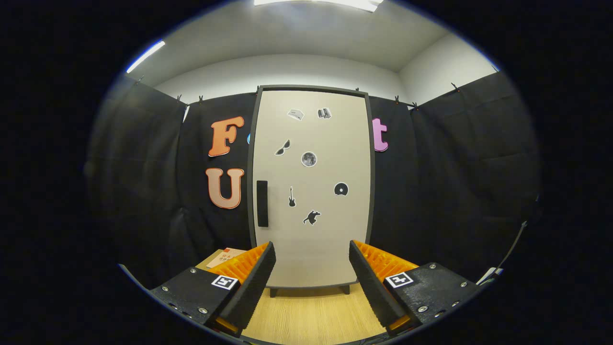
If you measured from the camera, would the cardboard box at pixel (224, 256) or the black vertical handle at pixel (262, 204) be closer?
The black vertical handle

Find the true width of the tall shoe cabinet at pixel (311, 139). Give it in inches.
14.2 in

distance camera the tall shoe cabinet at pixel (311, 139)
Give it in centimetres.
42.7 cm

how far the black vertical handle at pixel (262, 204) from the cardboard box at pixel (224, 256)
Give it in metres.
0.485 m

